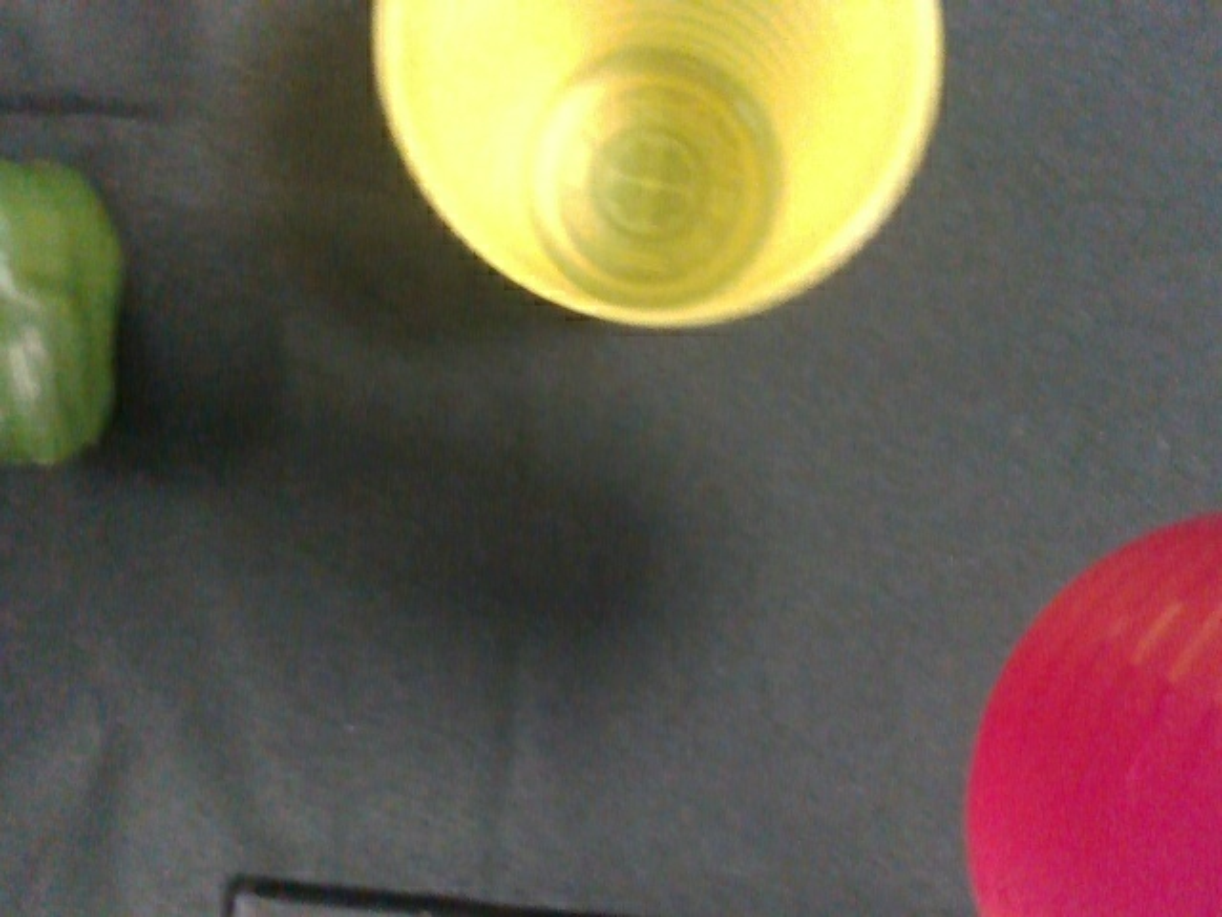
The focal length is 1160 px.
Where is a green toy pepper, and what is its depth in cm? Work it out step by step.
Pixel: (62, 256)
Edges: (61, 167), (61, 461)
Span in pixels = 461 - 167 = 294 px
Actual span ≈ 5.6 cm
Distance from the camera = focal length · actual span / span in pixels = 1160 · 5.6 / 294 = 22.1 cm
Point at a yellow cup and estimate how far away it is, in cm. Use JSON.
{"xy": [659, 163], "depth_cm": 24.5}
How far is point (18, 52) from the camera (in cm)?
24.8
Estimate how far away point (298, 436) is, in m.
0.25
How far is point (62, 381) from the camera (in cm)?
21.9
